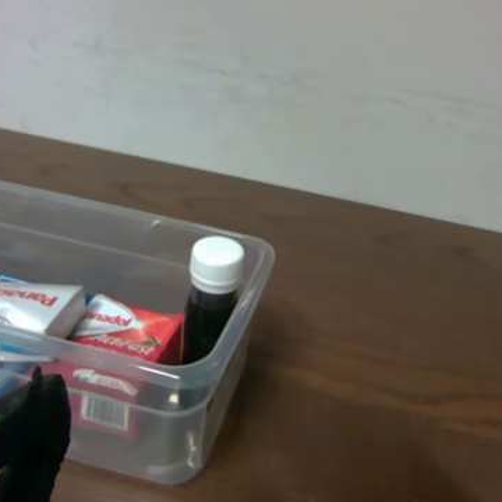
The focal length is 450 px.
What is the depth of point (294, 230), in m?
0.536
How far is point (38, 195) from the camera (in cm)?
32.7
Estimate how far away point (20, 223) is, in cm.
33.9
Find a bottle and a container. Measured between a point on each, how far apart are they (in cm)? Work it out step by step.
Bottle: pixel (216, 257), depth ≈ 25.1 cm
Container: pixel (42, 236), depth ≈ 34.0 cm
Difference in the image plane ≈ 14.8 cm
Depth difference = 34.0 - 25.1 = 8.9 cm
Total distance = √(difference in the image plane² + depth difference²) = √(14.8² + 8.9²) = 17.3 cm
